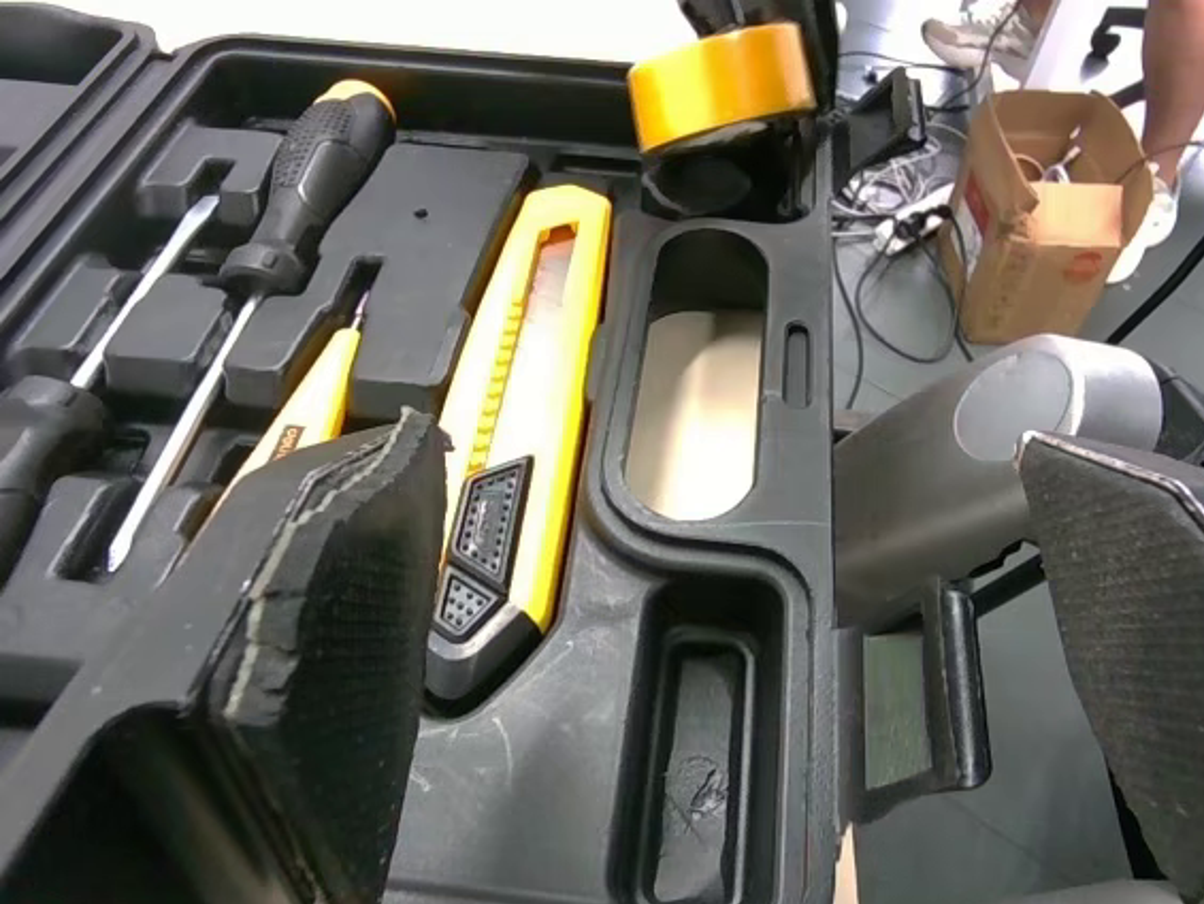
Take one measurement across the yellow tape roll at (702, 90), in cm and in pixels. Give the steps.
True size ≈ 4.3 cm
Edge pixels: (634, 108), (806, 65)
Apparent size = sqrt((806 - 634)^2 + (108 - 65)^2) = 177 px
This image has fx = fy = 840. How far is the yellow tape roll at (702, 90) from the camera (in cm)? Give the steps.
Distance = focal length * true size / apparent size = 840 * 4.3 / 177 = 20.4 cm
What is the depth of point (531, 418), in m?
0.18
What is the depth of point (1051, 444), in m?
0.10
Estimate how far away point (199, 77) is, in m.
0.24
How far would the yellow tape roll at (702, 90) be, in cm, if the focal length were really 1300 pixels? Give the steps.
Distance = focal length * true size / apparent size = 1300 * 4.3 / 177 = 31.6 cm
